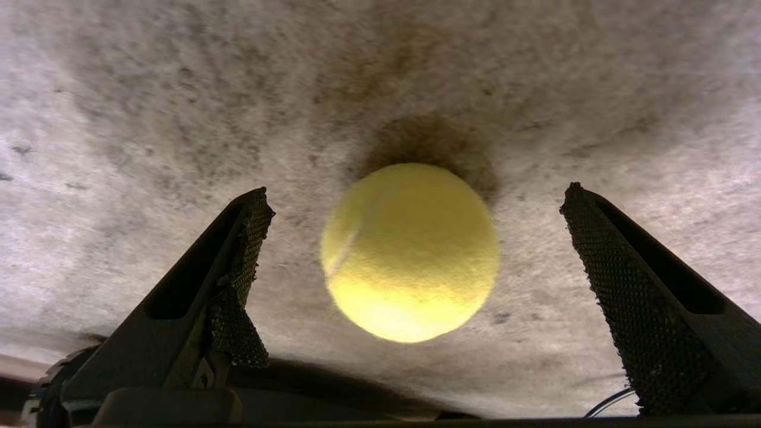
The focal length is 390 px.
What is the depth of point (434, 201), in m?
0.128
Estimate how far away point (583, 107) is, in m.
0.121
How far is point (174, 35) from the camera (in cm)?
11.2
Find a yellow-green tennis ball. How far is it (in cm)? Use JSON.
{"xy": [411, 247], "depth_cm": 12.2}
